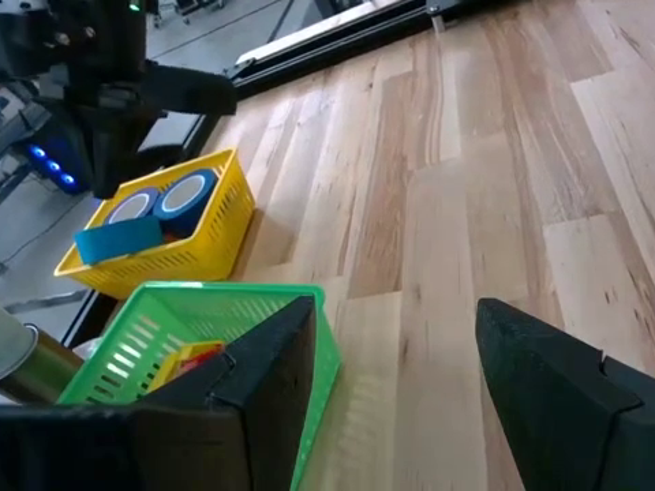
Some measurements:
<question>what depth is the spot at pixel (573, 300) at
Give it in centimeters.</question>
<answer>Around 22.4 centimeters.</answer>
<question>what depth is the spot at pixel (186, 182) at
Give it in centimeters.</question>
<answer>Around 40.5 centimeters.</answer>
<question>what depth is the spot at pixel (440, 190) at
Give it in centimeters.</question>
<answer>Around 33.0 centimeters.</answer>
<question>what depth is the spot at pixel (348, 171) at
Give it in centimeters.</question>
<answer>Around 40.3 centimeters.</answer>
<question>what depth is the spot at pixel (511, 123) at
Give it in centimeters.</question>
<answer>Around 34.5 centimeters.</answer>
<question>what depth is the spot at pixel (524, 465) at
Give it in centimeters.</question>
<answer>Around 7.9 centimeters.</answer>
